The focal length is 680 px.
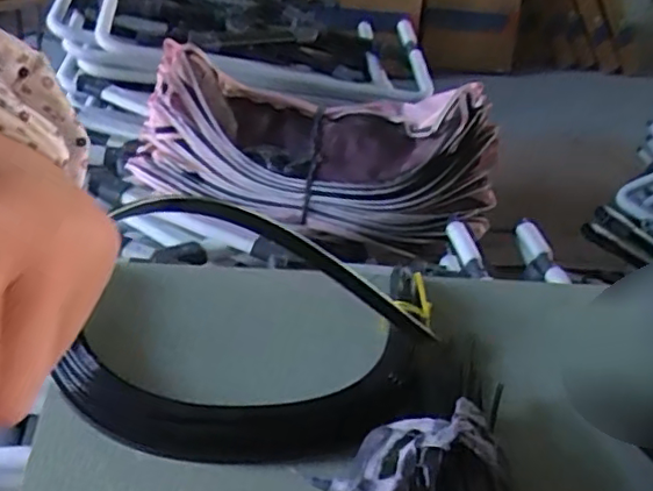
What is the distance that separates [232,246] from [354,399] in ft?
1.58

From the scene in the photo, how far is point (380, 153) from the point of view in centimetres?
127.4

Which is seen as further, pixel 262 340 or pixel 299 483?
pixel 262 340

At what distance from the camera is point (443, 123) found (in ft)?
3.92

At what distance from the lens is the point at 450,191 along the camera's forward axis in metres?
1.22

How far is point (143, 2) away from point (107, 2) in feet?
0.36

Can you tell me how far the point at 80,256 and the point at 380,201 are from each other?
104.0 cm

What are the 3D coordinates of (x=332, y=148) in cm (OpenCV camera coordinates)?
(1.2, -17.7, 124.0)

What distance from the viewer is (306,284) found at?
0.88 meters

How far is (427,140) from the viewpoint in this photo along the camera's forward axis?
4.020 feet

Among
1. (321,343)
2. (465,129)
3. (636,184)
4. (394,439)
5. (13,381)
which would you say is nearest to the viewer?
(13,381)

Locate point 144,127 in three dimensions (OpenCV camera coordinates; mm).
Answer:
(-363, -235, 1356)

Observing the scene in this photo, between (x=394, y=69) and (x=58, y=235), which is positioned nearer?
(x=58, y=235)

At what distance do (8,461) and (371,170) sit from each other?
2.467ft

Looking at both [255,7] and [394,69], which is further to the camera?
[394,69]

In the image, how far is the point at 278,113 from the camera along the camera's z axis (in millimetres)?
1342

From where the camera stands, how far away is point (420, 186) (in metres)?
1.20

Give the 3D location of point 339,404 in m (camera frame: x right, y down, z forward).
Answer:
(0.014, 0.165, 0.708)

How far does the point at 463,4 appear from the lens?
2.69 meters

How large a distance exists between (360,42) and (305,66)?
181mm

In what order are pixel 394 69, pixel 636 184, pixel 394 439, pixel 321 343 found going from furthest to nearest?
pixel 394 69 → pixel 636 184 → pixel 321 343 → pixel 394 439

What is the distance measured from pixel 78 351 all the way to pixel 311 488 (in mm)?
284

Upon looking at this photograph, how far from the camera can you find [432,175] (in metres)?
1.20
